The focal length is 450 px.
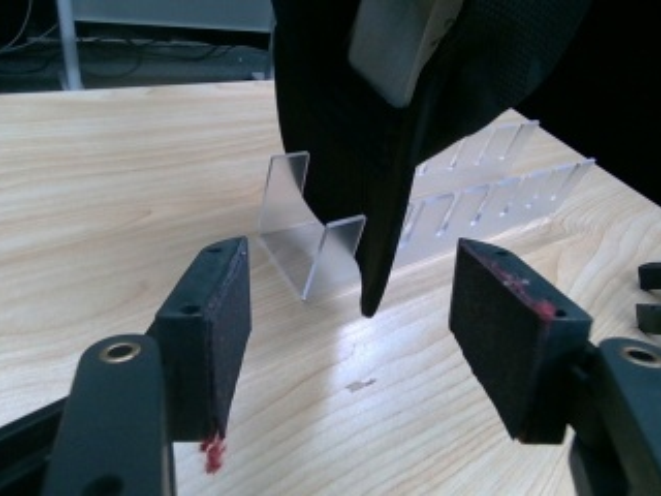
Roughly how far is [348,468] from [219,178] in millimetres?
235

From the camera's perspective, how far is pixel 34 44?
1617mm

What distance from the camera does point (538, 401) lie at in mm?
77

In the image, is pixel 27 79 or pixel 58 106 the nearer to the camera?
pixel 58 106

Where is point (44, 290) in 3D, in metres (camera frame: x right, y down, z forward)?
(-0.163, 0.024, 0.246)

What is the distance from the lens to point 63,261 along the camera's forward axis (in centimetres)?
26.3

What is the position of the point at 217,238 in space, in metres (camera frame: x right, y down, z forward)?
(-0.079, -0.007, 0.311)

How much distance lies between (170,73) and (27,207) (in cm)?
165.3

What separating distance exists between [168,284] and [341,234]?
11.1 centimetres

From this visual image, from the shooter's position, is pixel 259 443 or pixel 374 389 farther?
pixel 374 389

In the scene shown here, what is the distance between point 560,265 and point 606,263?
0.055 metres

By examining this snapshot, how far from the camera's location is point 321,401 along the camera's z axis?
0.245 meters

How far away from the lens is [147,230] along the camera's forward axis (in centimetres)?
29.9

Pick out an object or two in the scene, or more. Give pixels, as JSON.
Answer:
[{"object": "cap", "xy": [389, 125]}, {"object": "clear slotted acrylic plate", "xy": [492, 195]}, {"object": "clear acrylic stand", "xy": [310, 234]}]

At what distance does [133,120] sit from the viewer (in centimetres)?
38.4

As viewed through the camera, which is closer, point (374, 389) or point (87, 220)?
point (374, 389)

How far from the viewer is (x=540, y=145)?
1.862ft

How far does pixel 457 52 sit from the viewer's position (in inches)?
5.26
